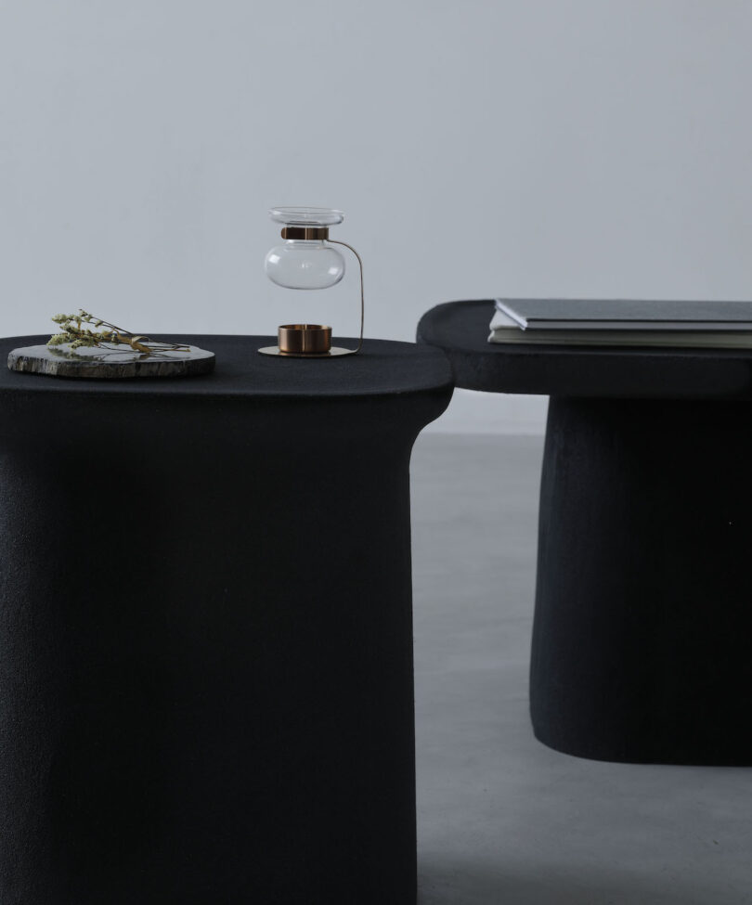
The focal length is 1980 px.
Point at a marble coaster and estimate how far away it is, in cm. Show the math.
Pixel: (110, 362)
Opposite edges: (7, 360), (213, 364)
Apparent span = sqrt((213 - 7)^2 + (364 - 360)^2) = 206 px
True span: about 19.2 cm
Distance from the camera = focal length * true span / apparent span = 1980 * 19.2 / 206 = 184.5 cm
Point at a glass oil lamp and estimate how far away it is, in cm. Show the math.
Pixel: (306, 274)
Opposite edges: (306, 207), (312, 357)
Apparent span = sqrt((312 - 306)^2 + (357 - 207)^2) = 150 px
True span: about 16.1 cm
Distance from the camera = focal length * true span / apparent span = 1980 * 16.1 / 150 = 212.5 cm
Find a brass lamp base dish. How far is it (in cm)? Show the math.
Pixel: (306, 355)
Opposite edges: (258, 350), (355, 353)
Apparent span = sqrt((355 - 258)^2 + (353 - 350)^2) = 97 px
True span: about 10.2 cm
Distance from the camera = focal length * true span / apparent span = 1980 * 10.2 / 97 = 208.2 cm
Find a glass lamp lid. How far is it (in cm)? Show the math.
Pixel: (306, 216)
Opposite edges: (269, 214), (343, 217)
Apparent span = sqrt((343 - 269)^2 + (217 - 214)^2) = 74 px
True span: about 7.9 cm
Distance from the camera = focal length * true span / apparent span = 1980 * 7.9 / 74 = 211.4 cm
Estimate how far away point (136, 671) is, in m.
1.806
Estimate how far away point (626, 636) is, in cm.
232.6
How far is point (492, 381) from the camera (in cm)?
214.2
